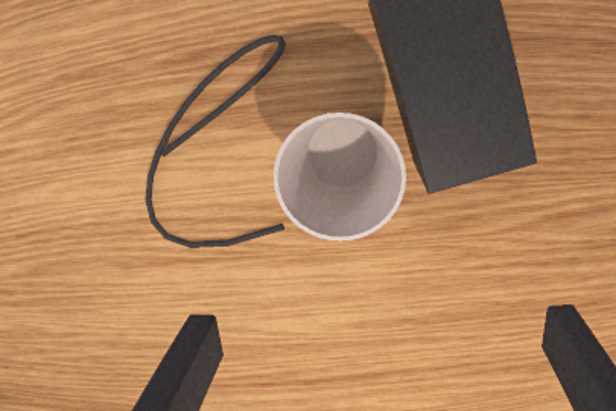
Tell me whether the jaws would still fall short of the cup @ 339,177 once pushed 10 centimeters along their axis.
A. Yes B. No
A. Yes

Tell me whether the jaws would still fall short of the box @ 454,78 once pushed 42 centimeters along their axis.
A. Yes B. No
B. No

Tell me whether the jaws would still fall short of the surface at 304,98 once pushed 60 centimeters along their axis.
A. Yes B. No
B. No

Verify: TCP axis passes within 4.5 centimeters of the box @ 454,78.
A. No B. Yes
A. No

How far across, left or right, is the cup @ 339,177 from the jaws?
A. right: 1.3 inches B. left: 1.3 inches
B. left: 1.3 inches

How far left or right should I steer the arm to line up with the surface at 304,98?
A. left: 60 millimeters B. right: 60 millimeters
A. left: 60 millimeters

